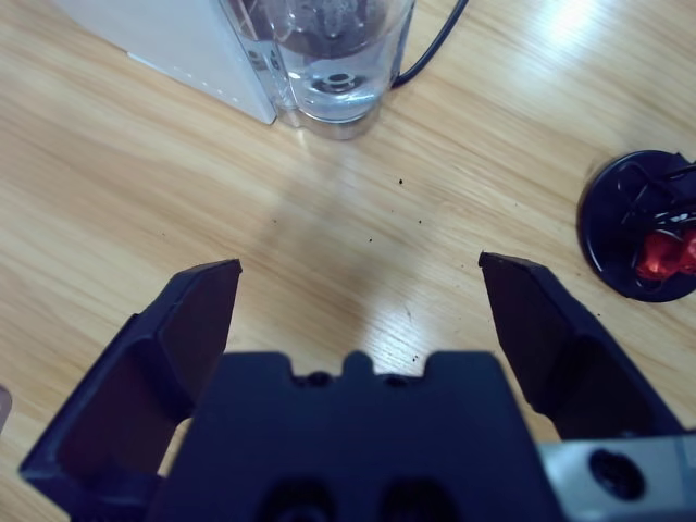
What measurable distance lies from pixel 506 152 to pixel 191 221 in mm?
237

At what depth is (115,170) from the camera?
9.37 inches

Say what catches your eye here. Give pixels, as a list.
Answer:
- black wire capsule holder (641, 227)

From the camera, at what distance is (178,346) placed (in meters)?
0.08

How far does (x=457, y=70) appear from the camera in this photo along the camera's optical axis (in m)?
0.24

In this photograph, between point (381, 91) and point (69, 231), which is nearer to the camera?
point (381, 91)

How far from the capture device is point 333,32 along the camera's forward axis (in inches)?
5.34

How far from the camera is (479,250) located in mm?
237

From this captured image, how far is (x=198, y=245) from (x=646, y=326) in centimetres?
33.7

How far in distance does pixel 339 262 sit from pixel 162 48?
0.570ft

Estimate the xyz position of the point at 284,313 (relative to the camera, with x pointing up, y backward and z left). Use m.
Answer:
(-0.027, -0.236, 0.053)

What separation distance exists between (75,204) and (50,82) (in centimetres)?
10.1

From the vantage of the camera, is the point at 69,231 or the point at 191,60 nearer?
the point at 191,60

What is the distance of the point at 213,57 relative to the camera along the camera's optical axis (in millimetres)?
174

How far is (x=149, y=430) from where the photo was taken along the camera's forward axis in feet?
0.24

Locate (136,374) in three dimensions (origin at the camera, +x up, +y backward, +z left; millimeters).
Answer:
(-21, -70, 48)

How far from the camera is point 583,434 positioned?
0.07 m

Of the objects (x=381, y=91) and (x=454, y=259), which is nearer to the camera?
(x=381, y=91)
